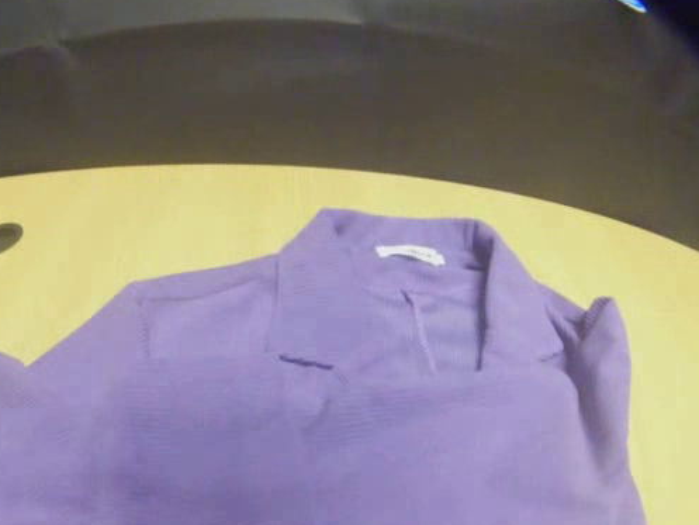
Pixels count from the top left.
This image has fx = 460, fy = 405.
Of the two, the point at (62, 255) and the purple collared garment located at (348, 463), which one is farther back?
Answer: The point at (62, 255)
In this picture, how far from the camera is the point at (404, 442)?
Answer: 0.211 m
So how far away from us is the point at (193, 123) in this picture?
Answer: 0.427 m
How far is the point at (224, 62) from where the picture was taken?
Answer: 0.387 m
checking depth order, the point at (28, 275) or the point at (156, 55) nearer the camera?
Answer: The point at (28, 275)
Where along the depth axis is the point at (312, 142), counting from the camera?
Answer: 0.454 m
